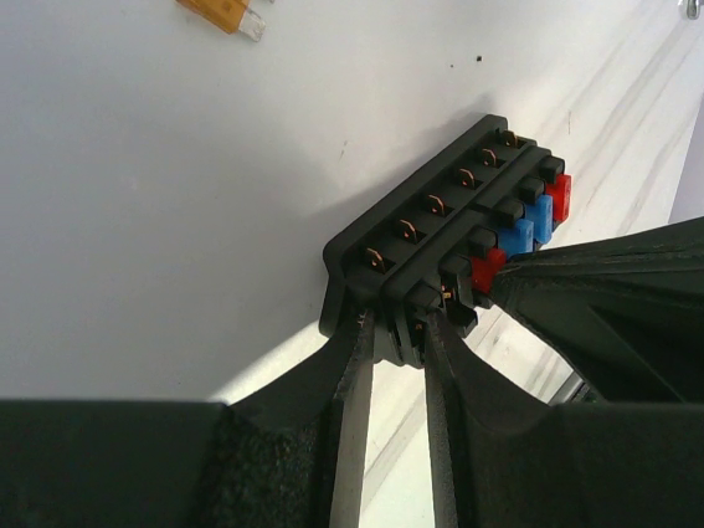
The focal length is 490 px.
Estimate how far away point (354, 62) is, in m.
0.131
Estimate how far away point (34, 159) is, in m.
0.083
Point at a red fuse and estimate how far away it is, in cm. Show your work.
Location: (559, 190)
Edges: (558, 175), (558, 220)
Size in pixels = 220 - 175 = 45 px
Real size ≈ 1.8 cm
Depth = focal length · real size / size in pixels = 490 · 1.8 / 45 = 19.6 cm
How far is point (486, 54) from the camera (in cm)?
17.7
